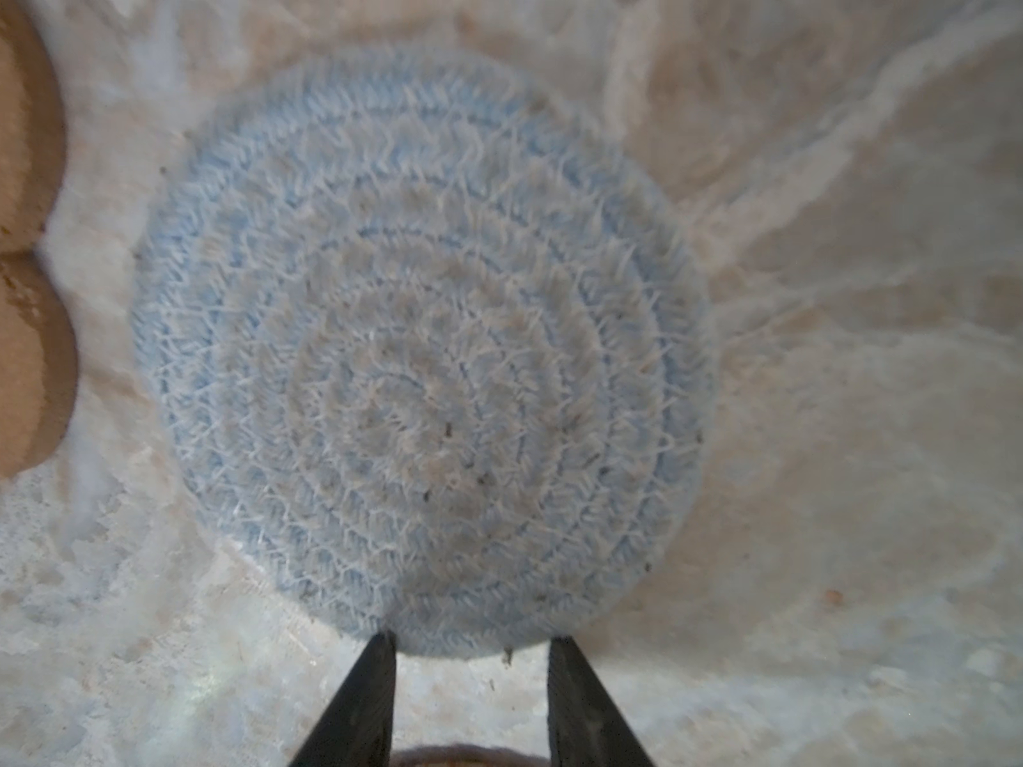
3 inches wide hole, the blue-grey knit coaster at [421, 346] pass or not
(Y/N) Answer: N
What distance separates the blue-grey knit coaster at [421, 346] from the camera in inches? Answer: 3.2 inches
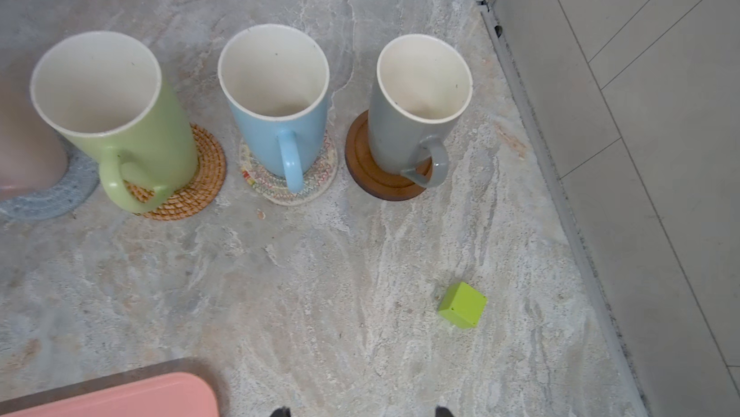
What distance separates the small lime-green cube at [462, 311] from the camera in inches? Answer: 11.2 inches
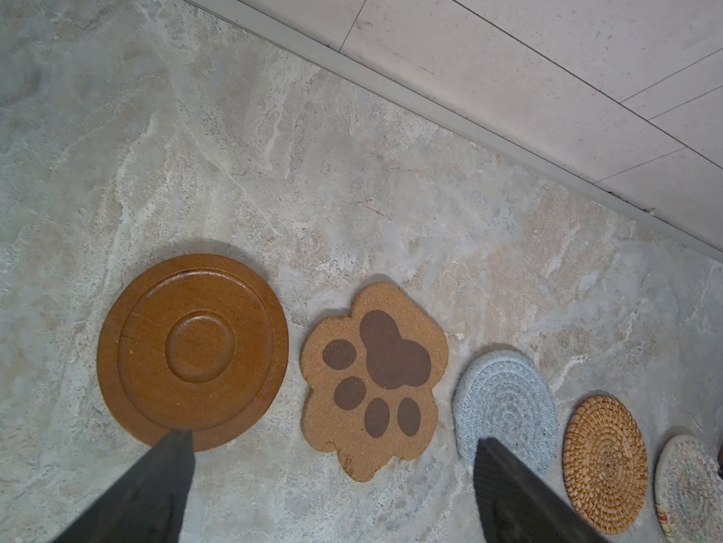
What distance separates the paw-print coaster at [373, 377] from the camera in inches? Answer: 10.3 inches
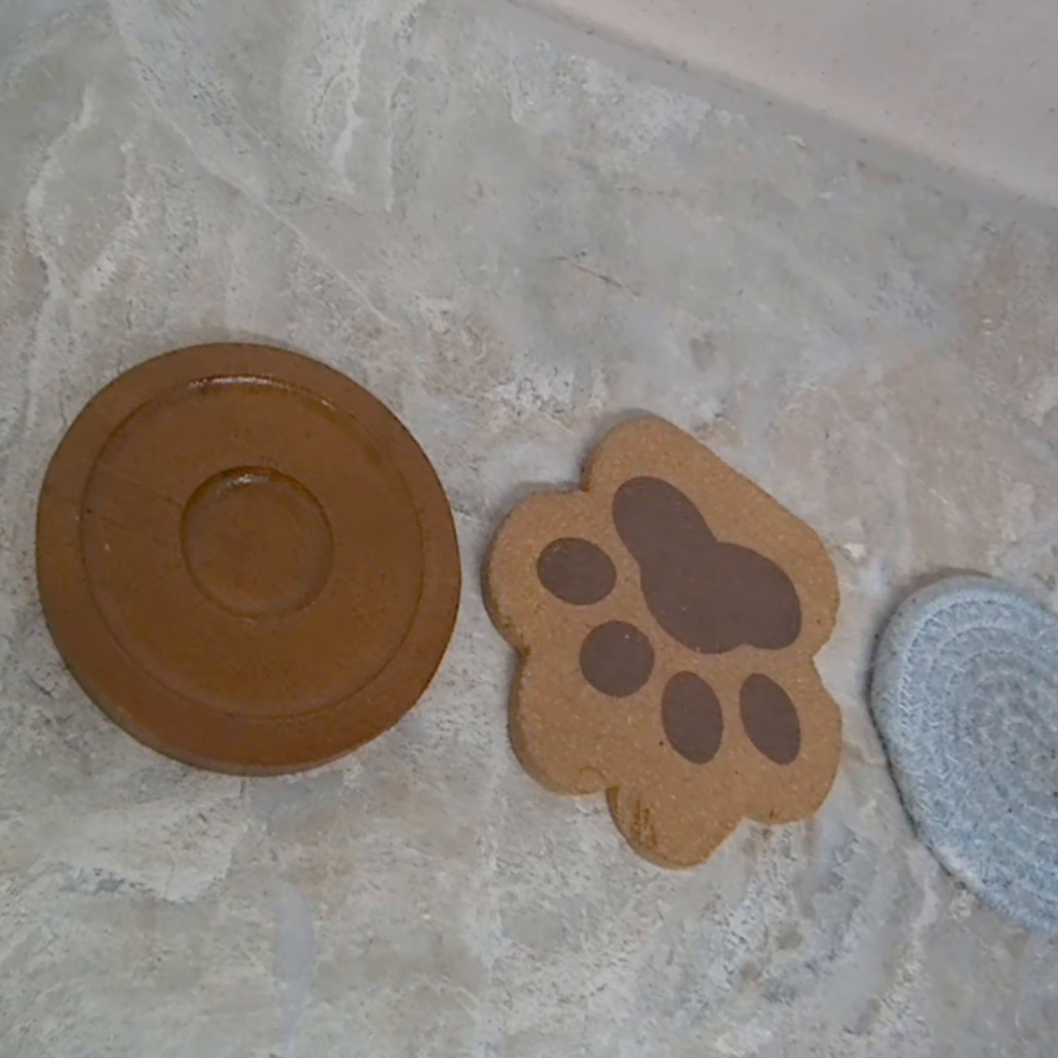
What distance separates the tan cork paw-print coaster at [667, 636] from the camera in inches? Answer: 11.3 inches
